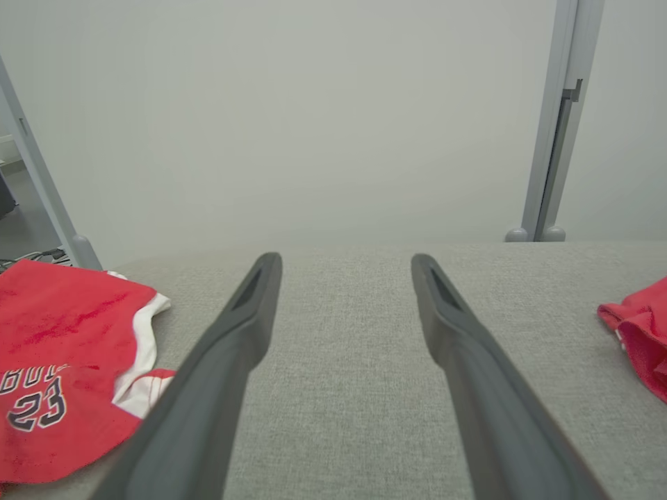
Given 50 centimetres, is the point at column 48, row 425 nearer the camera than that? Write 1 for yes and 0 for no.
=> 1
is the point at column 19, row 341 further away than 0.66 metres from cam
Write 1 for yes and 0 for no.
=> 0
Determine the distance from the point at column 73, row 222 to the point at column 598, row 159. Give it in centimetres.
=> About 106.6 centimetres, straight-line.
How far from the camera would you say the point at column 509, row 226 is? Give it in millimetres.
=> I'd say 621 millimetres.
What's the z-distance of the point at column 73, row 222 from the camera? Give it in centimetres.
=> It's 78.4 centimetres away.
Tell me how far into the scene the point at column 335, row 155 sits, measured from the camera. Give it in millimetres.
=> Depth: 610 millimetres.
